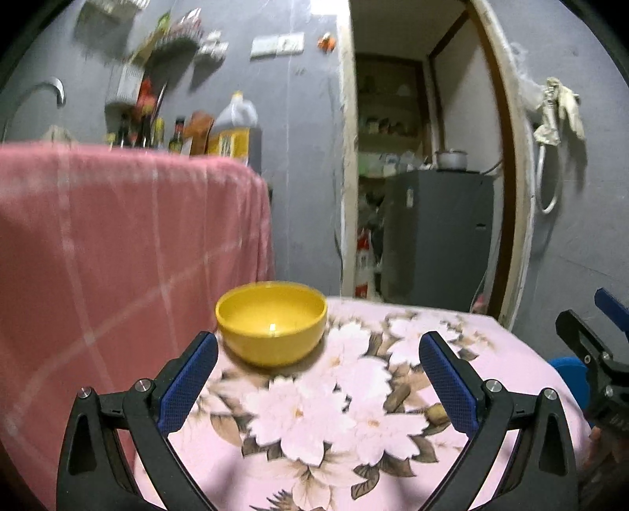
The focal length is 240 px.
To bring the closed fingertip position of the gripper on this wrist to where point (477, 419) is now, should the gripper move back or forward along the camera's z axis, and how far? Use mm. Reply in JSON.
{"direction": "back", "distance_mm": 79}

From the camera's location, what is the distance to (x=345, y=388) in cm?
23.1

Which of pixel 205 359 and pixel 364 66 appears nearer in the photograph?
pixel 205 359

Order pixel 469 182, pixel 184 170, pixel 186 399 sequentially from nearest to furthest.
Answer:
pixel 186 399 → pixel 184 170 → pixel 469 182

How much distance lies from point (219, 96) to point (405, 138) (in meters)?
1.636

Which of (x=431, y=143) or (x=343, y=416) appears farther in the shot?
(x=431, y=143)

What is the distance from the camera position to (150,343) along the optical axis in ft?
0.587

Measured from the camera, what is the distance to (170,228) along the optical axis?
0.207 meters

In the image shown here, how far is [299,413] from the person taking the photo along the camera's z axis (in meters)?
0.195

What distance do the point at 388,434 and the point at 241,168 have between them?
1.471 ft

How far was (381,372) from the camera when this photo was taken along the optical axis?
9.69 inches

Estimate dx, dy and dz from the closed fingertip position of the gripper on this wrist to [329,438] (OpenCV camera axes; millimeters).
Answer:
(12, 111, 34)

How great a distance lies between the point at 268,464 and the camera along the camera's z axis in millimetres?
134

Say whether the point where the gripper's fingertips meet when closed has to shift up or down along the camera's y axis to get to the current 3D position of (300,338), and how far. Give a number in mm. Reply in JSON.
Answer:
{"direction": "down", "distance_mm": 40}

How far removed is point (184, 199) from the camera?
0.228m

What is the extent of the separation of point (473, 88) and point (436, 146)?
68.7 centimetres

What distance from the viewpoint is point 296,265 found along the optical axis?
723 mm

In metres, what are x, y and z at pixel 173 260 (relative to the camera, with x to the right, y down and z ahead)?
(-0.146, -0.005, 0.218)

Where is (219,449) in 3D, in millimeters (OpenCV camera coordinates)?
(-76, 146, 138)

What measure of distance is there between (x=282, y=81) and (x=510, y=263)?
3.484 ft

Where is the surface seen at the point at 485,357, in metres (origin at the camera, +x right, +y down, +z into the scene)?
(0.211, 0.114, 0.230)

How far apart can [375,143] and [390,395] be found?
2.010 m

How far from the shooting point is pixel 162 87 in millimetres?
562

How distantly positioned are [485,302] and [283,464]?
51.12 inches

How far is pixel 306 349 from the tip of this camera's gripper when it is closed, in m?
0.142

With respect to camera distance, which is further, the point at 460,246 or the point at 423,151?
the point at 423,151

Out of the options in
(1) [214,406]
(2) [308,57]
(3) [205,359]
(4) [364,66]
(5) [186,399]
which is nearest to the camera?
(5) [186,399]
